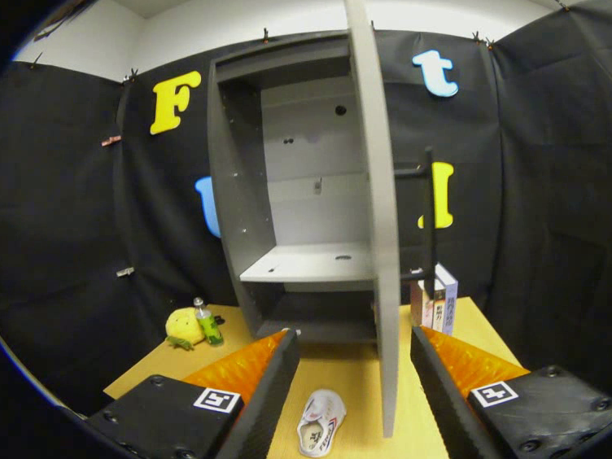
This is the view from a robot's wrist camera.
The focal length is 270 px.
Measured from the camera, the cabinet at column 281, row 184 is 0.831 metres away.
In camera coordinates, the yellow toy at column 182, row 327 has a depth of 0.760 metres.
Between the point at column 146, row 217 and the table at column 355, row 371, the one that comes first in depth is the table at column 355, row 371.
